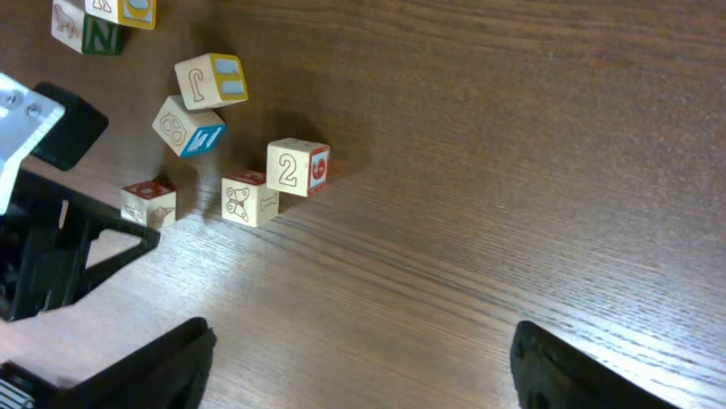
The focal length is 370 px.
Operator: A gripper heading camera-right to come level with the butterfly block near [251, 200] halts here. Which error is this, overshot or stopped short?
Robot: Overshot
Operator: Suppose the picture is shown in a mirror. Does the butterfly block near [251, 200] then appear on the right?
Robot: Yes
